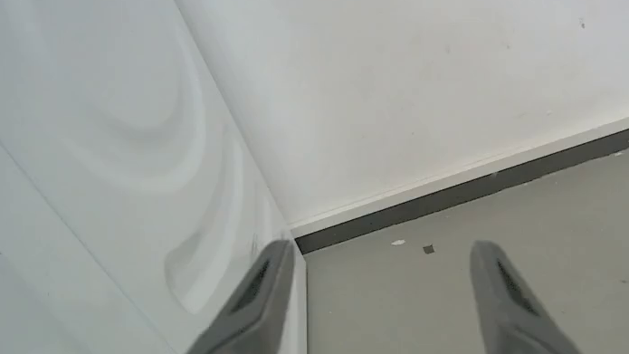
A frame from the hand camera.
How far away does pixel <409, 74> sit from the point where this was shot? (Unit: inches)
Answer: around 27.8 inches
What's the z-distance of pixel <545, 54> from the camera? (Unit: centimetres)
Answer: around 69.4 centimetres
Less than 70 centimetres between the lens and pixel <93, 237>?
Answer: yes
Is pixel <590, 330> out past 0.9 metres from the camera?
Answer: no
